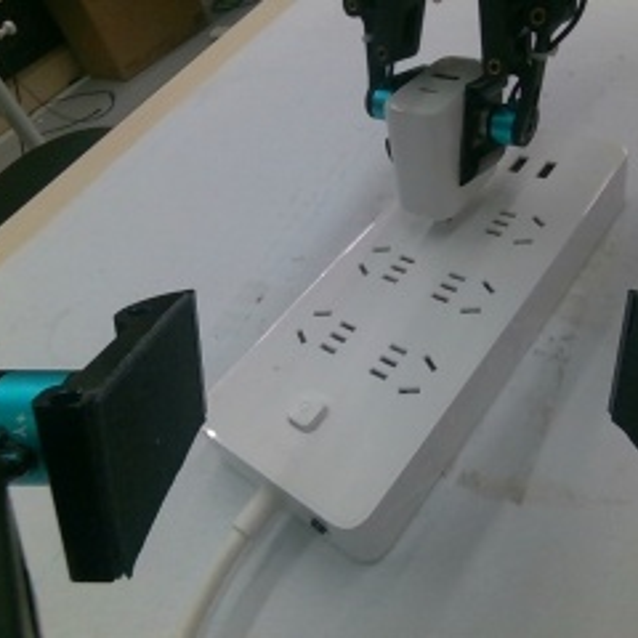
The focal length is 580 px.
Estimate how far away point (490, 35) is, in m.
0.205
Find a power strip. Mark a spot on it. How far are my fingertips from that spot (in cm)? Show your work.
Where the fingertips would meet: at (405, 357), depth: about 11.4 cm
Power strip: at (349, 405), depth: about 20.8 cm
Ahead = object depth - fingertip depth = 20.8 - 11.4 = 9.4 cm
Right of the fingertips: about -1.2 cm
Down from the fingertips: about 2.4 cm
Distance = sqrt(ahead^2 + right^2 + down^2) = sqrt(9.4^2 + (-1.2)^2 + 2.4^2) = 9.8 cm
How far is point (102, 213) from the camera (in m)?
0.399
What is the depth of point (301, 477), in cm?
19.3
